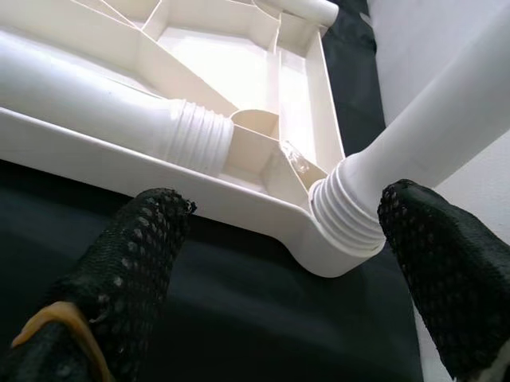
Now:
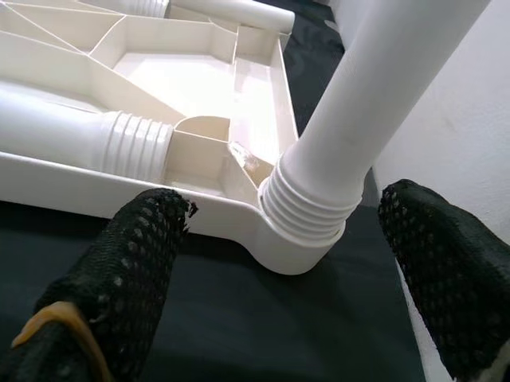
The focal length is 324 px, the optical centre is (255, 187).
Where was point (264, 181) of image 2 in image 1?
[314, 185]
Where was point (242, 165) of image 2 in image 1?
[293, 167]
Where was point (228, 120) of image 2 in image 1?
[277, 116]
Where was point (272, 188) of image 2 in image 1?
[327, 195]
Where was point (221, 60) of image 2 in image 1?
[258, 45]
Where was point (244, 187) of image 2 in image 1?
[292, 188]
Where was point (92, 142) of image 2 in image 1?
[160, 130]
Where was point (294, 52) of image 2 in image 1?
[328, 44]
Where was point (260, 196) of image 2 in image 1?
[311, 201]
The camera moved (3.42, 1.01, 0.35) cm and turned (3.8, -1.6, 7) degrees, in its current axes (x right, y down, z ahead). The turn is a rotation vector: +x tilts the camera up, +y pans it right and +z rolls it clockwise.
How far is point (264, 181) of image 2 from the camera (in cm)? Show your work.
In image 1: (314, 185)
Lens distortion: small
Corrected for the turn = (314, 185) rotated by (-3.8, 1.6, -7) degrees = (324, 199)
Parallax in x = 324 - 264 = 60 px
Pixels from centre = 324 - 255 = 69 px
Depth = (focal length * move right - pixels from centre * move ahead) / parallax = (324 * 3.42 - 69 * 0.35) / 60 = (1108.08 - 24.15) / 60 = 1083.93 / 60 = 18.1 cm
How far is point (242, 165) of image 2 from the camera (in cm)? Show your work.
In image 1: (293, 167)
Lens distortion: small
Corrected for the turn = (293, 167) rotated by (-3.8, 1.6, -7) degrees = (301, 183)
Parallax in x = 301 - 242 = 59 px
Pixels from centre = 301 - 255 = 46 px
Depth = (focal length * move right - pixels from centre * move ahead) / parallax = (324 * 3.42 - 46 * 0.35) / 59 = (1108.08 - 16.1) / 59 = 1091.98 / 59 = 18.5 cm
